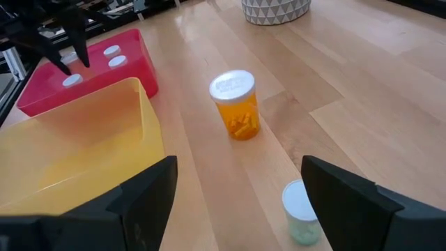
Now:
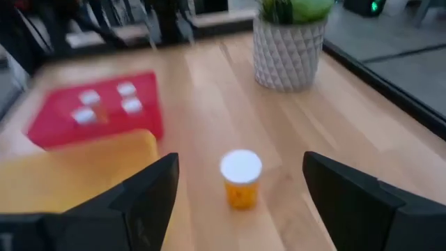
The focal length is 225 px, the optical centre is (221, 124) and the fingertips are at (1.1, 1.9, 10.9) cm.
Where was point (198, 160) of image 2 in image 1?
[196, 105]
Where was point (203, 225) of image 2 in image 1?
[206, 161]
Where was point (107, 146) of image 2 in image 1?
[96, 100]
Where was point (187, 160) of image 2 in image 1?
[183, 108]
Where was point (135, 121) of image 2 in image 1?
[122, 73]
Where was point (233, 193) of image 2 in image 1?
[232, 123]
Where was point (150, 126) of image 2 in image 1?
[138, 75]
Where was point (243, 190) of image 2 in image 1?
[242, 117]
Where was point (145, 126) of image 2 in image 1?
[132, 75]
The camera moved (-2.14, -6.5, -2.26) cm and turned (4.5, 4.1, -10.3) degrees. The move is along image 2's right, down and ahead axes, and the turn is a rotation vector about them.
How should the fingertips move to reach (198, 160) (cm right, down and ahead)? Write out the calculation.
Match in image 1: (196, 105)
Lens distortion: small
Corrected for the turn = (196, 105) rotated by (-4.5, -4.1, 10.3) degrees = (182, 117)
Shift in y = 117 - 160 = -43 px
Pixels from centre = 117 - 124 = -7 px
Depth = (focal length * move down - pixels from centre * move ahead) / shift = (225 * (-6.5) - (-7) * (-2.26)) / (-43) = (-1462.5 - 15.82) / (-43) = -1478.32 / (-43) = 34.4 cm
Right of the camera = (x - centre x) * depth / focal length = (198 - 221) * 34.4 / 225 = -3.5 cm
Down from the camera = (y - centre y) * depth / focal length = (160 - 124) * 34.4 / 225 = 5.5 cm
Offset = (right, down, depth) - fingertips = (-3.5, 5.5, 34.4) - (1.1, 1.9, 10.9) = (-4.6, 3.6, 23.5) cm
Between the fingers? no
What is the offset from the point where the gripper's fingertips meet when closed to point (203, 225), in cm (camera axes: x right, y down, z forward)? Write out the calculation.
Match in image 1: (206, 161)
Lens distortion: small
Corrected for the turn = (206, 161) rotated by (-4.5, -4.1, 10.3) degrees = (181, 175)
Shift in y = 175 - 225 = -50 px
Pixels from centre = 175 - 124 = 51 px
Depth = (focal length * move down - pixels from centre * move ahead) / shift = (225 * (-6.5) - 51 * (-2.26)) / (-50) = (-1462.5 - (-115.26)) / (-50) = -1347.24 / (-50) = 26.9 cm
Right of the camera = (x - centre x) * depth / focal length = (203 - 221) * 26.9 / 225 = -2.2 cm
Down from the camera = (y - centre y) * depth / focal length = (225 - 124) * 26.9 / 225 = 12.1 cm
Offset = (right, down, depth) - fingertips = (-2.2, 12.1, 26.9) - (1.1, 1.9, 10.9) = (-3.3, 10.2, 16.0) cm
Between the fingers? no
